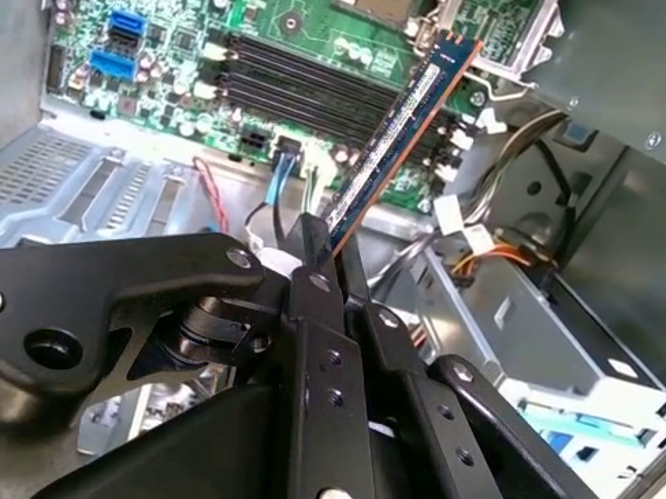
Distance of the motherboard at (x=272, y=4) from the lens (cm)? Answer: around 29.2 cm
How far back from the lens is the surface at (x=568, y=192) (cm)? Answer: around 37.8 cm
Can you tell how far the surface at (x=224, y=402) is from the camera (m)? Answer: around 0.080 m
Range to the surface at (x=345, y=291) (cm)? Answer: around 13.4 cm
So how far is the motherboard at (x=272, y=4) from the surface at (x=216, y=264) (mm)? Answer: around 231 mm
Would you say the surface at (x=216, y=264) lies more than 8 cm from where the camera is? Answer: yes
